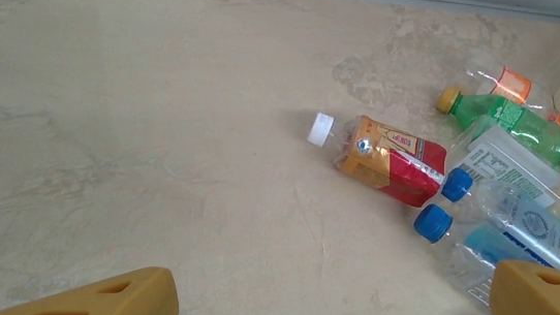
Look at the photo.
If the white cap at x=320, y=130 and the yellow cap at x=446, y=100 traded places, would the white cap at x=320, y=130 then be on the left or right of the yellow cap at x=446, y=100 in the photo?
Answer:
right
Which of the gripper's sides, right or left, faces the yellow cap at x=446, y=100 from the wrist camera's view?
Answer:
right
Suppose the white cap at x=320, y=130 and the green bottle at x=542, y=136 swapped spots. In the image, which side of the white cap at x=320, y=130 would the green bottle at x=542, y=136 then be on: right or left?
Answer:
left
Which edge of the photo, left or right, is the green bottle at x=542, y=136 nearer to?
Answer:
right
